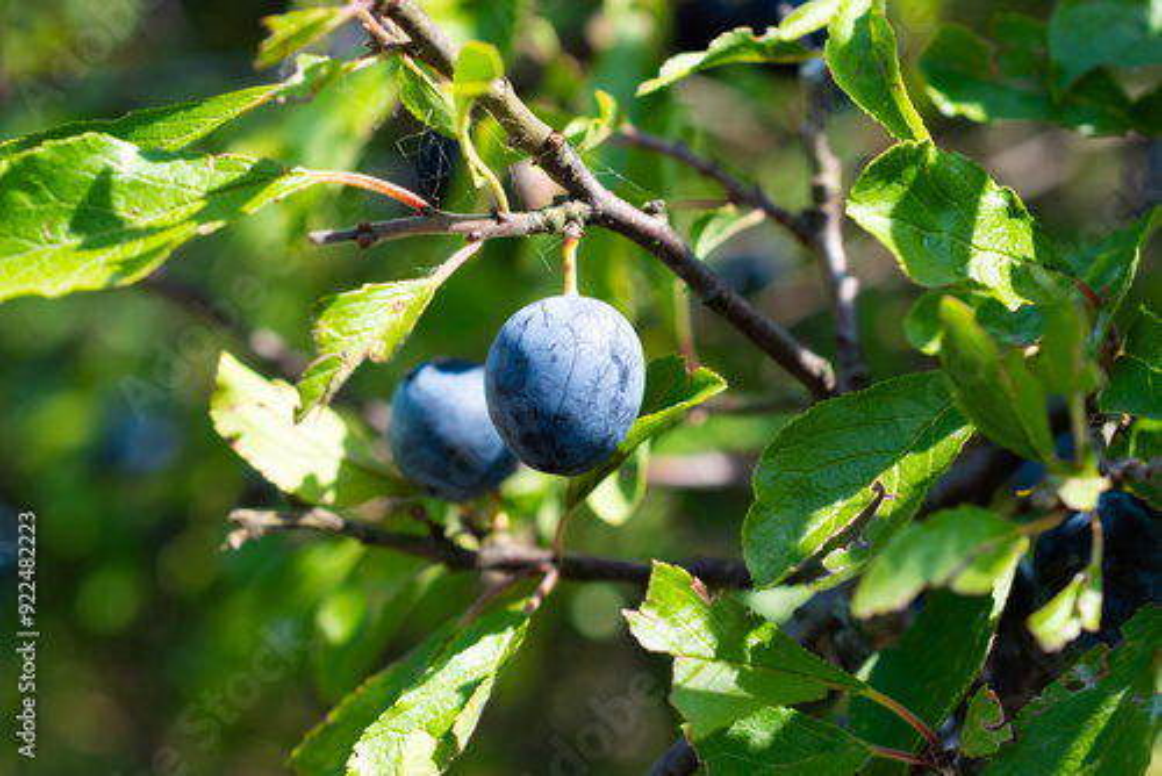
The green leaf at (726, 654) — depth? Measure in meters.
It's about 0.119 m away.
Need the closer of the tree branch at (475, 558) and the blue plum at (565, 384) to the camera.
Pretty sure it's the blue plum.
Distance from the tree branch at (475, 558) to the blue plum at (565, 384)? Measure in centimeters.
I get 3.5 cm.
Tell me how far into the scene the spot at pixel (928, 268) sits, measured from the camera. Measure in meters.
Estimated at 0.119 m.
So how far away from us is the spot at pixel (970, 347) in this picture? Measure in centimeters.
The camera is 10.5 cm from the spot at pixel (970, 347).
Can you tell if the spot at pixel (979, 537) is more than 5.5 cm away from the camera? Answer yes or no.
yes
